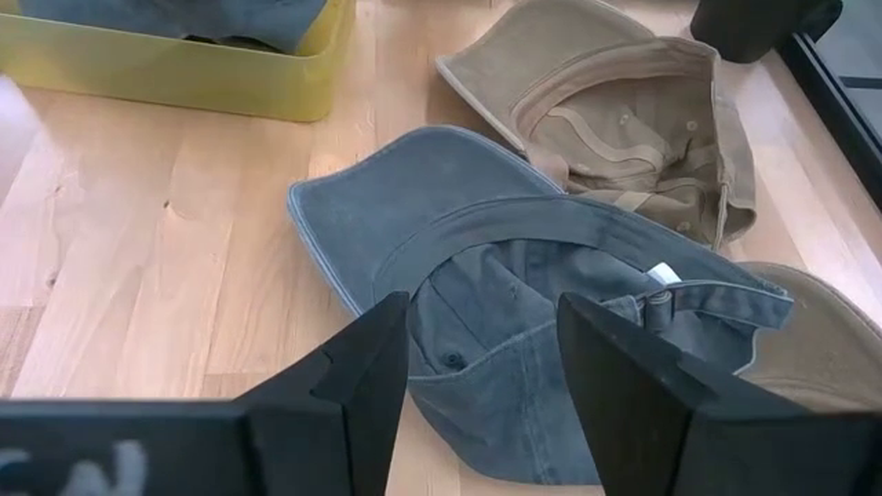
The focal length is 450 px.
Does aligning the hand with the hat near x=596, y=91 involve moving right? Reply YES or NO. YES.
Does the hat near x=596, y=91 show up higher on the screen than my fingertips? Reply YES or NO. YES.
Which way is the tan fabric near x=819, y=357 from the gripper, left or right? Right.
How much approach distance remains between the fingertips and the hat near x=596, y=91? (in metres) 0.310 metres.
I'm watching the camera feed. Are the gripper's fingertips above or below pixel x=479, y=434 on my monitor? Above.
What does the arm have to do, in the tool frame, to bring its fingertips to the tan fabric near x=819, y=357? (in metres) Right: 0.219 metres / down: 0.101 metres / forward: 0.131 metres.
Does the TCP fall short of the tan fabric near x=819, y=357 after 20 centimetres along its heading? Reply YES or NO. NO.
